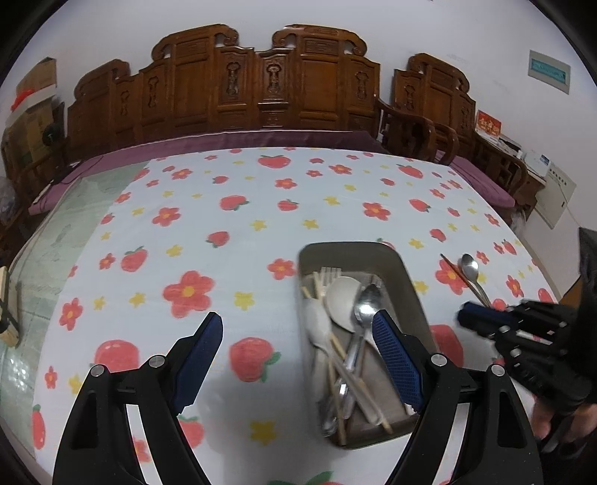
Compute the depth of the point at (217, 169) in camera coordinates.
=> about 19.3 in
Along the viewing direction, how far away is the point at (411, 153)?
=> about 31.5 in
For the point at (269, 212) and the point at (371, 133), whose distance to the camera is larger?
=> the point at (371, 133)
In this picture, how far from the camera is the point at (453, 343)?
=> about 8.9 in
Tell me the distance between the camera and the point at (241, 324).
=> about 9.4 in
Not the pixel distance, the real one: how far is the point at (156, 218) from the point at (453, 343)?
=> about 19.9 in
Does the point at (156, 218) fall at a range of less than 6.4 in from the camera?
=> no
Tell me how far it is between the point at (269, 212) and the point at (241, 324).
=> about 8.1 in
